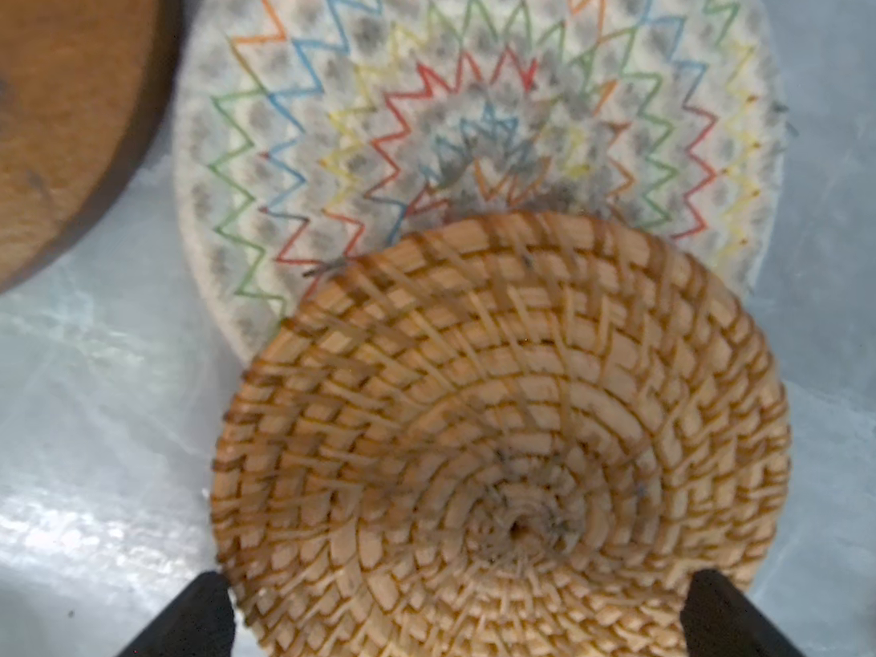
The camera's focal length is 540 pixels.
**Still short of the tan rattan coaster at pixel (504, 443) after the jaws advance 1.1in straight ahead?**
no

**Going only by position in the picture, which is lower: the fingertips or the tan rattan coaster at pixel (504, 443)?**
the fingertips

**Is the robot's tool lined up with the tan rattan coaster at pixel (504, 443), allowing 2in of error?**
yes

